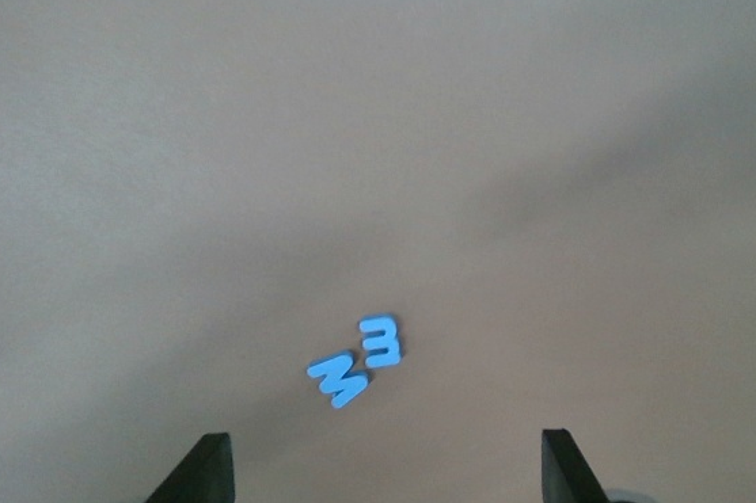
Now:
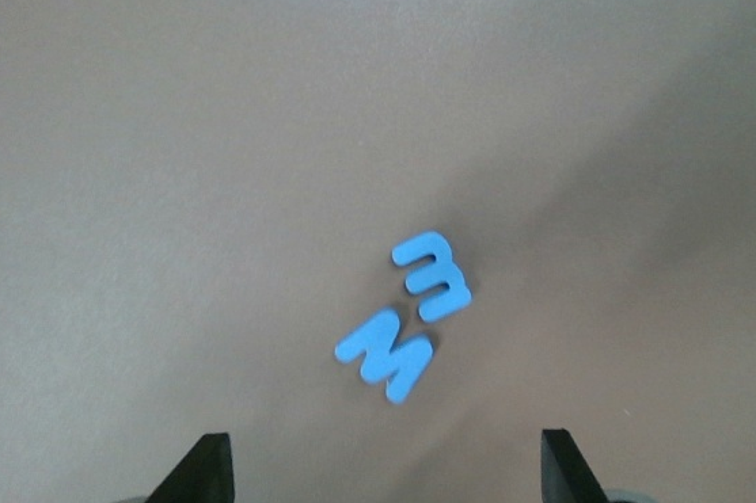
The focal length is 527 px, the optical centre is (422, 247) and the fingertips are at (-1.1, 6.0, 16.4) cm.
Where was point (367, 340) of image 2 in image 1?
[329, 368]
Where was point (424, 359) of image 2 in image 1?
[361, 387]
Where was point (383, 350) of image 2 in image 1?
[337, 376]
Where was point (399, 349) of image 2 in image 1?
[347, 378]
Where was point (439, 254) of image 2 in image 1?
[387, 331]
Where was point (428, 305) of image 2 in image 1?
[371, 358]
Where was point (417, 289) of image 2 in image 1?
[368, 348]
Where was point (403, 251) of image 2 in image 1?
[366, 324]
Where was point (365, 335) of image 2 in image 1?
[329, 365]
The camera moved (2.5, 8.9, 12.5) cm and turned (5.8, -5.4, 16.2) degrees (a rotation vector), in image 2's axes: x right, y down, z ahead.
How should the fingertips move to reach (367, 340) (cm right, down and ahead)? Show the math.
Same point in image 1: (329, 368)
Lens distortion: small
Corrected for the turn = (329, 368) rotated by (-5.8, 5.4, -16.2) degrees = (423, 439)
Disparity in y = 439 - 340 = 99 px
Pixels from centre = 439 - 247 = 192 px
Depth = (focal length * move down - pixels from centre * move ahead) / disparity = (527 * 8.9 - 192 * 12.5) / 99 = (4690.3 - 2400) / 99 = 2290.3 / 99 = 23.1 cm
Right of the camera = (x - centre x) * depth / focal length = (367 - 422) * 23.1 / 527 = -2.4 cm
Down from the camera = (y - centre y) * depth / focal length = (340 - 247) * 23.1 / 527 = 4.1 cm
Offset = (right, down, depth) - fingertips = (-2.4, 4.1, 23.1) - (-1.1, 6.0, 16.4) = (-1.3, -1.9, 6.7) cm
If I closed now, would that point be between the fingertips? no
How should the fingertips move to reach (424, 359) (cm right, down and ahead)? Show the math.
Same point in image 1: (361, 387)
Lens distortion: small
Corrected for the turn = (361, 387) rotated by (-5.8, 5.4, -16.2) degrees = (459, 450)
Disparity in y = 450 - 359 = 91 px
Pixels from centre = 450 - 247 = 203 px
Depth = (focal length * move down - pixels from centre * move ahead) / disparity = (527 * 8.9 - 203 * 12.5) / 91 = (4690.3 - 2537.5) / 91 = 2152.8 / 91 = 23.7 cm
Right of the camera = (x - centre x) * depth / focal length = (424 - 422) * 23.7 / 527 = 0.1 cm
Down from the camera = (y - centre y) * depth / focal length = (359 - 247) * 23.7 / 527 = 5.0 cm
Offset = (right, down, depth) - fingertips = (0.1, 5.0, 23.7) - (-1.1, 6.0, 16.4) = (1.2, -1.0, 7.3) cm
If I closed now, would that point be between the fingertips? no
